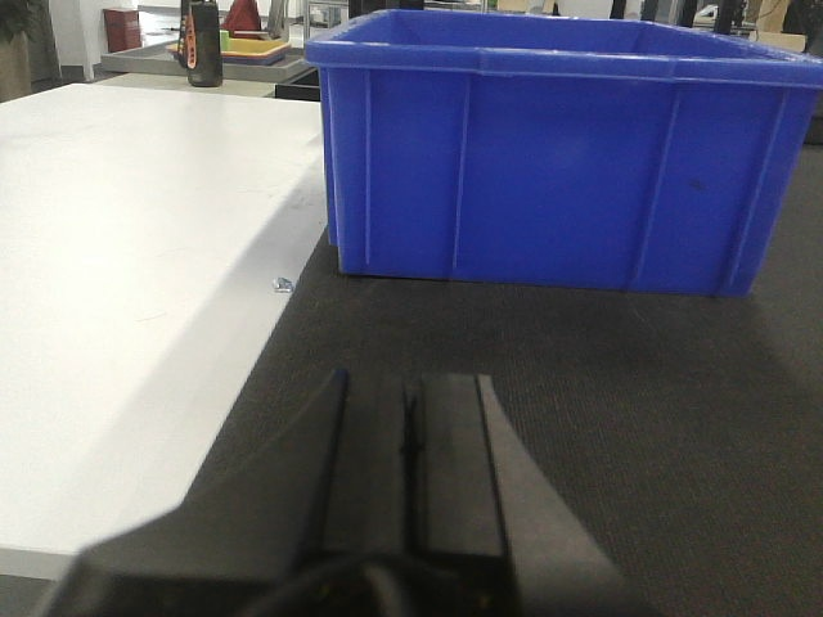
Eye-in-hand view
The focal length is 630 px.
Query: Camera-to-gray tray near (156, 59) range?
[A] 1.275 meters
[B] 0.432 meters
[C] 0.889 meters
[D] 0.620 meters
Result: A
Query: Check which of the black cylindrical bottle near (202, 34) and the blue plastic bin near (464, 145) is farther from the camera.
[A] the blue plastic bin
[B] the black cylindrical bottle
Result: B
